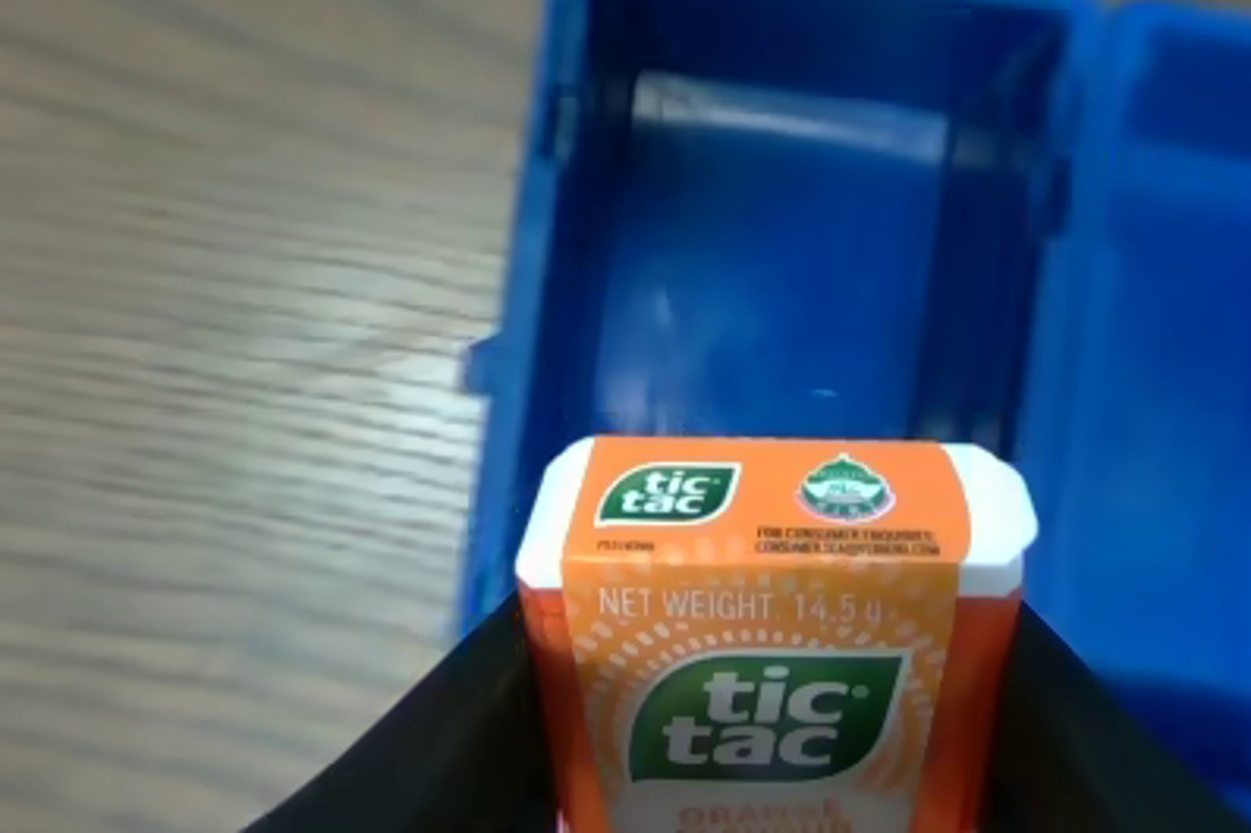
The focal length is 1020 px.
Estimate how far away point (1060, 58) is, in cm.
18.3
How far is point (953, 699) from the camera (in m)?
0.079
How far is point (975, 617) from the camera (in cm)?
7.5
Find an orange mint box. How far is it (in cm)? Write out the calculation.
Pixel: (774, 576)
Edge pixels: (529, 638), (1007, 638)
Apparent size = 1007 - 529 = 478 px
Actual size ≈ 3.6 cm
Distance = focal length × actual size / apparent size = 1020 × 3.6 / 478 = 7.7 cm
